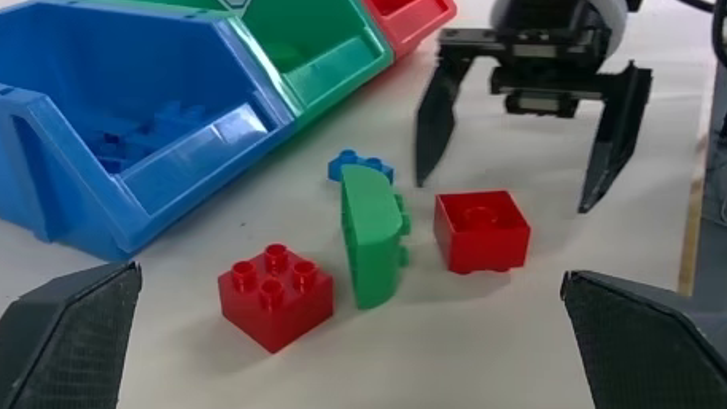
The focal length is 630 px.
- If you crop this photo a little at a time from the bottom edge, which of the blue block @ (72, 164) or the red block @ (277, 296) gets cut off first?
- the red block
- Were the green block @ (376, 220) swapped with the blue block @ (72, 164), would the green block @ (376, 220) move toward the right side of the frame?
- no
- To move the view from the red block @ (277, 296) over to the blue block @ (72, 164), should the frame pan right or left?
- left
